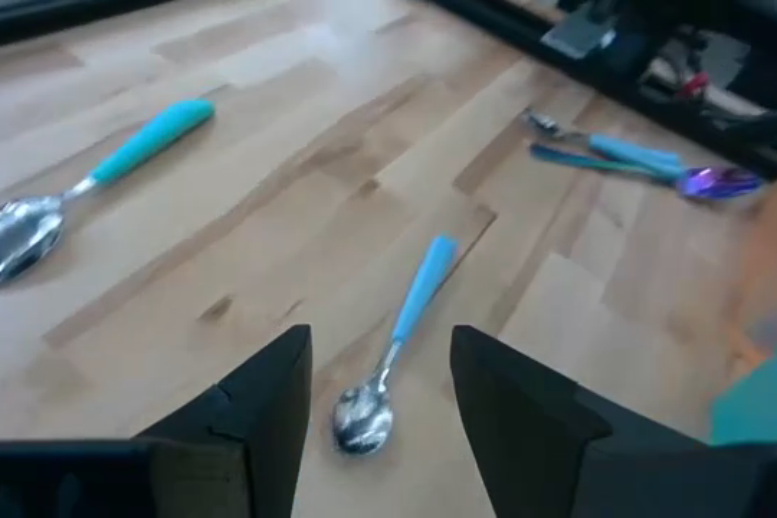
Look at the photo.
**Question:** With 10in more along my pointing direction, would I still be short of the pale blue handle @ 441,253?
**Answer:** No.

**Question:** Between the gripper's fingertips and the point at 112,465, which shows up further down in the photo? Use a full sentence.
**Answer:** In the photo, the point at 112,465 appears further down.

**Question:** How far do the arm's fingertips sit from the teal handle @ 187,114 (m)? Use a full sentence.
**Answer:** The distance from the fingertips to the teal handle @ 187,114 is 0.269m.

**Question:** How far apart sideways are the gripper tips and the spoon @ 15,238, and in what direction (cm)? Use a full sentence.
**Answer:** To be in line with the spoon @ 15,238, the fingertips should slide 17.7cm to the left.

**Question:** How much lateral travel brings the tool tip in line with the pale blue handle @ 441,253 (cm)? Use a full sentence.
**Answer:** To line the gripper up with the pale blue handle @ 441,253, it needs to move 5.4cm to the right.

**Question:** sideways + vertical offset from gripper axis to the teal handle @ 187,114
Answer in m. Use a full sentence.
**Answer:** In the gripper's frame, pointing the fingers straight at the teal handle @ 187,114 calls for a shift of 0.117m to the left and 0.043m up.

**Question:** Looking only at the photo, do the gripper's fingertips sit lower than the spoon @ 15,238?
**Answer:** Yes.

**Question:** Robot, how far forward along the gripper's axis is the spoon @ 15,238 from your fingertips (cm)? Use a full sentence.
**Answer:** The approach depth from the fingertips to the spoon @ 15,238 is about 12.8cm.

